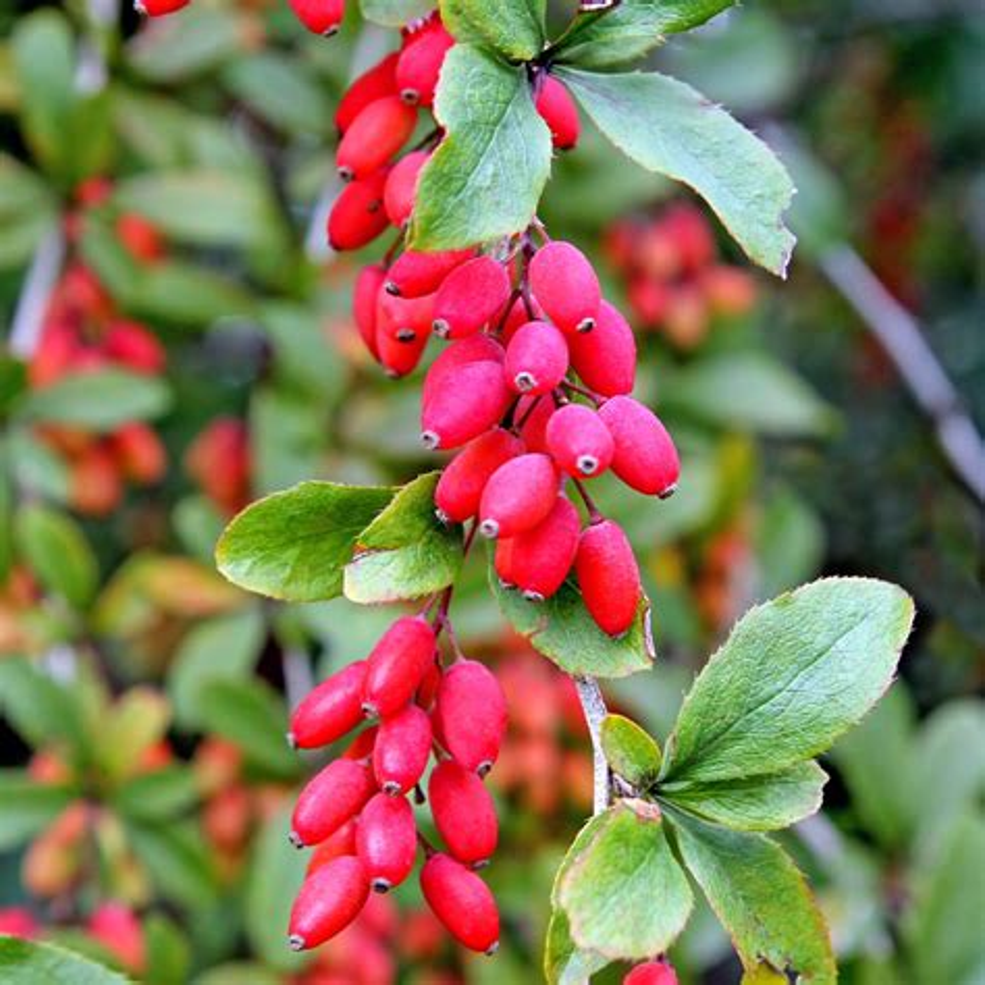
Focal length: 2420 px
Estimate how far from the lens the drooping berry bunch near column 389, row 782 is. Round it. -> 21 cm.
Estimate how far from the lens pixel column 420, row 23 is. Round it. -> 23 cm.
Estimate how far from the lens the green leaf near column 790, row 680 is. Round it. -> 22 cm.
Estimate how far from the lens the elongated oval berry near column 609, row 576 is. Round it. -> 21 cm.
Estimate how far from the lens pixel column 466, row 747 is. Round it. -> 21 cm.
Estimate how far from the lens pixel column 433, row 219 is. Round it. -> 20 cm.
